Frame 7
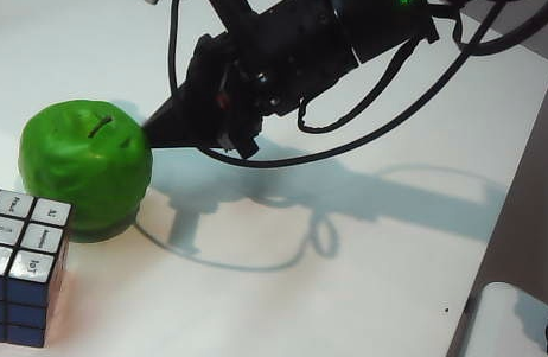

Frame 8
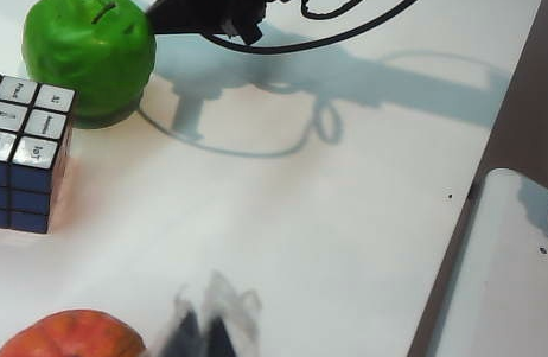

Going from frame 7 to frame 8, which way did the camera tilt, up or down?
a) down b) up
a
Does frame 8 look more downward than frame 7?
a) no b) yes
b
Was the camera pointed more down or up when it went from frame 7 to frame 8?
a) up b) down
b
